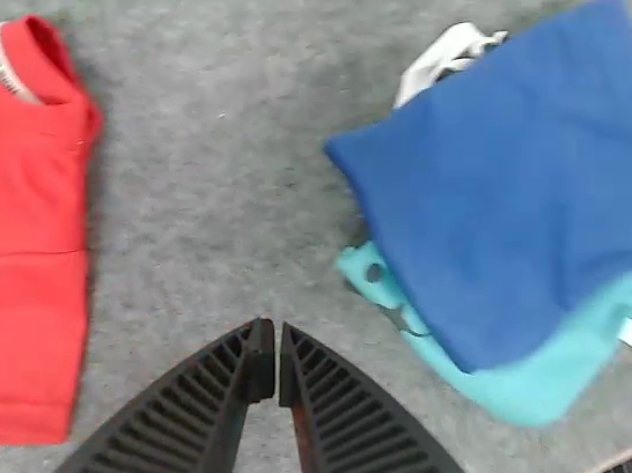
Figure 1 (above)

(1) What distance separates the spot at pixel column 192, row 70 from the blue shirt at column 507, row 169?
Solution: 17.7 cm
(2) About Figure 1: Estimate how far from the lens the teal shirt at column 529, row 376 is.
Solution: 26.4 cm
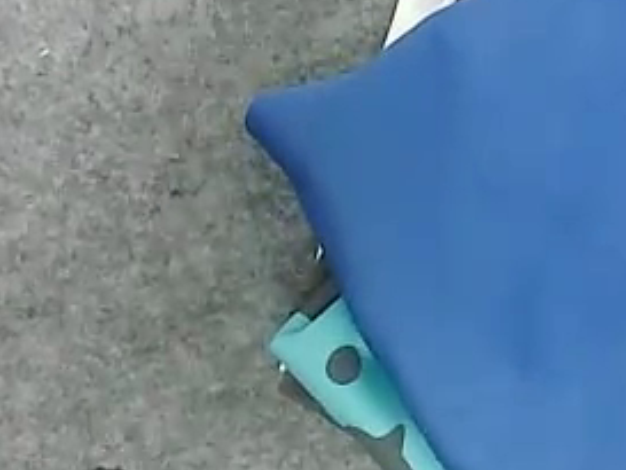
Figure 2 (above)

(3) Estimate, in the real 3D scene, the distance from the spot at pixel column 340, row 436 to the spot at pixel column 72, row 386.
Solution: 8.1 cm
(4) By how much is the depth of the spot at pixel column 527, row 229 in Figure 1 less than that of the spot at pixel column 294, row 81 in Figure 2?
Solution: 5.5 cm
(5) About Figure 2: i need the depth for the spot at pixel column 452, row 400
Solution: 25.6 cm
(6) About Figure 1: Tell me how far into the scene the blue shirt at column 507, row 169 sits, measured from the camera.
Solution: 26.7 cm
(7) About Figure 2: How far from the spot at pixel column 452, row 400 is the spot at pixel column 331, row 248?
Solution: 4.8 cm
